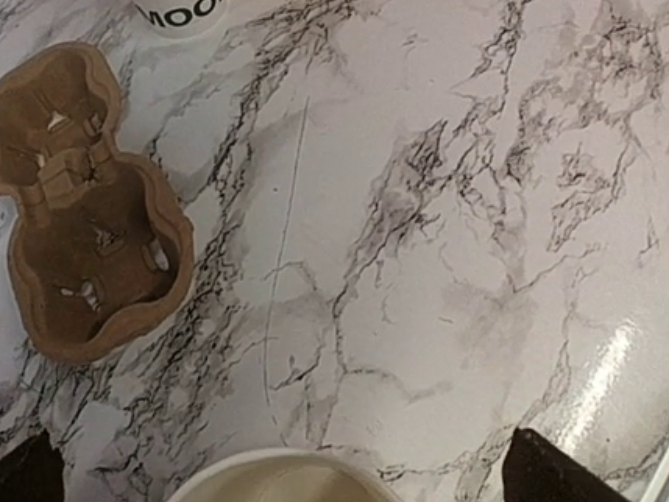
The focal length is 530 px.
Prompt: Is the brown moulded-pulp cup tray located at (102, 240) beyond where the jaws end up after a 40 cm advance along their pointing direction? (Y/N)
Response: N

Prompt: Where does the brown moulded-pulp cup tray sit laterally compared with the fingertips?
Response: left: 10.7 cm

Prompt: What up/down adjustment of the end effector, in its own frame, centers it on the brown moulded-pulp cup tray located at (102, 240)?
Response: down: 6.5 cm

